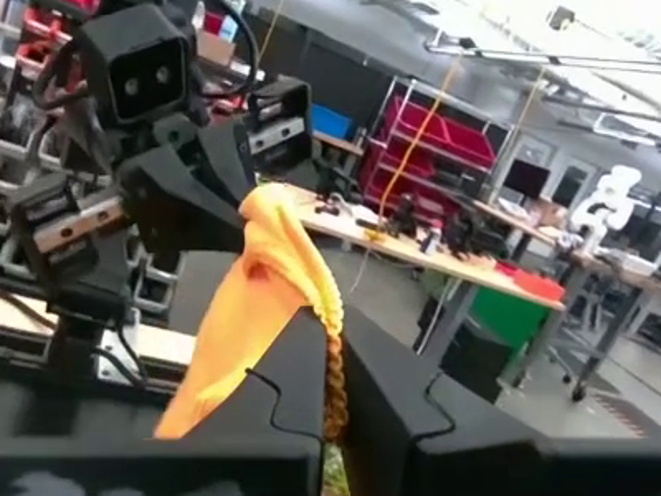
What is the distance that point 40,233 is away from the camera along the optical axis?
0.254m

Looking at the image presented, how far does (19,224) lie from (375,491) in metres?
0.241

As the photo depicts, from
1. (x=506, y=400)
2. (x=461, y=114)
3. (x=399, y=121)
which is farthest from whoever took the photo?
(x=461, y=114)

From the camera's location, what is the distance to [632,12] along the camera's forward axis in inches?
179.94

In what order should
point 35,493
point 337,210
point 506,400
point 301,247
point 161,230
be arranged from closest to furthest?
point 35,493 → point 301,247 → point 161,230 → point 337,210 → point 506,400

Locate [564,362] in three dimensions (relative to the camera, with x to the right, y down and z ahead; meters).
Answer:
(1.675, 0.828, 4.079)

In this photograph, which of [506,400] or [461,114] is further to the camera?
[461,114]

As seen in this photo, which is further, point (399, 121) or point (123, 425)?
point (399, 121)

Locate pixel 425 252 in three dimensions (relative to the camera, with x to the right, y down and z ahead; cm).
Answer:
(42.4, 1.7, 250.3)

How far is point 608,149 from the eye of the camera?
5308mm

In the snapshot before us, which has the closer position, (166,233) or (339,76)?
(166,233)

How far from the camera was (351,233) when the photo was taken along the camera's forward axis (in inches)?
89.35

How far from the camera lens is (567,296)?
3.370m

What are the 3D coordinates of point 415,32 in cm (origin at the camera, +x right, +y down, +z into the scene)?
(75.2, -193.9, 486.6)

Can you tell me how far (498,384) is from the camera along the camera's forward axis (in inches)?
118.45

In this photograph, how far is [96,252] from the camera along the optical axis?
0.279 m

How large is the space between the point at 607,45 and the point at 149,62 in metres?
5.511

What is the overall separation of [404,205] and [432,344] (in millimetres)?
853

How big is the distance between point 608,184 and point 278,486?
11.953 feet

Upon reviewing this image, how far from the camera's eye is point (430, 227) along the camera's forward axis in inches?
103.51

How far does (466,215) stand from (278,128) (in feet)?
8.588

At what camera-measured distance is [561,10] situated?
4.763m

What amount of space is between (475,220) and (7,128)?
2221 mm
